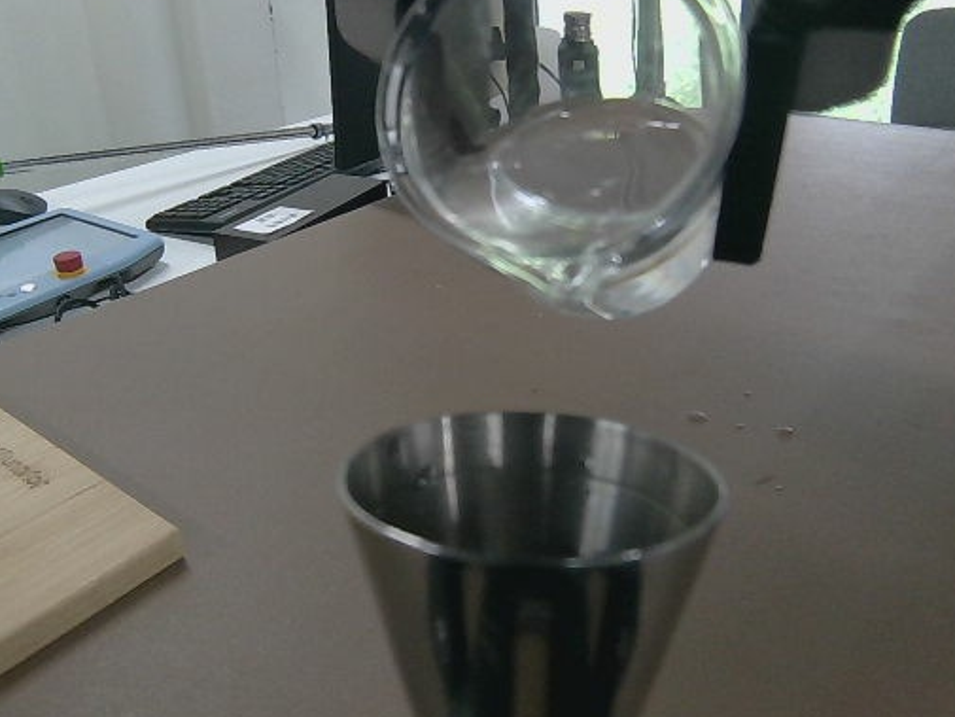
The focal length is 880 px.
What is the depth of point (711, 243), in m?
0.18
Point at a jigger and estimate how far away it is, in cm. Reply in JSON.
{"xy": [534, 543], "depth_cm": 12.5}
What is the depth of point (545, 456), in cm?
12.5
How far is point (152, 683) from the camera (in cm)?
34.8
